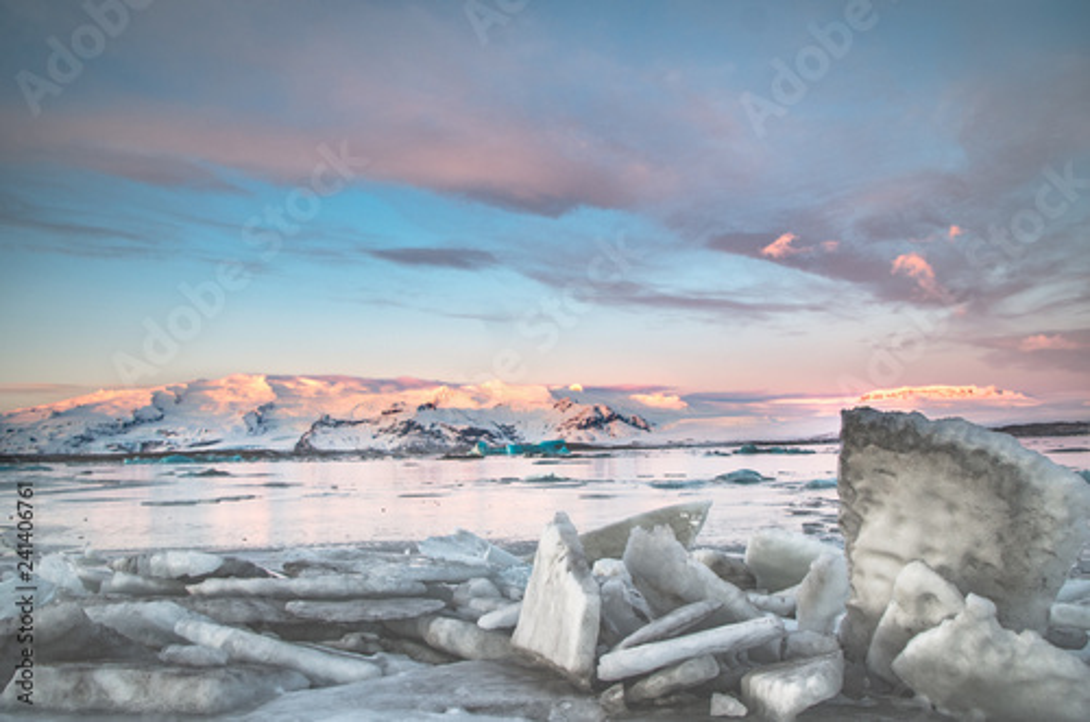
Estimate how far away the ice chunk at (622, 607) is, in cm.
353.3
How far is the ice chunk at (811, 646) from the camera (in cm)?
320.7
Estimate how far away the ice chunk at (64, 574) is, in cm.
505.9
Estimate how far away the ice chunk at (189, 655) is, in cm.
329.3
